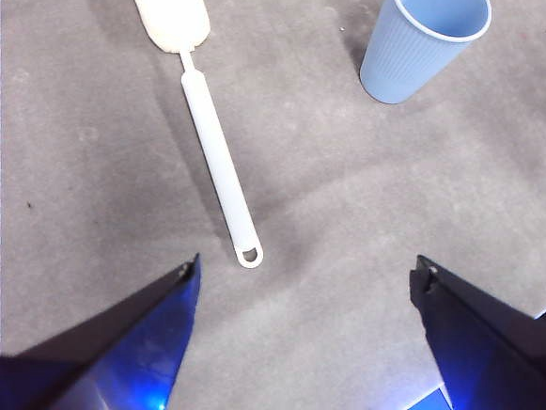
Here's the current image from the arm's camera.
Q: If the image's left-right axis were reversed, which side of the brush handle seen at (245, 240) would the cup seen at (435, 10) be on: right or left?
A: left
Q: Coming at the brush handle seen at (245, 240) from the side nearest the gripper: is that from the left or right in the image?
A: right
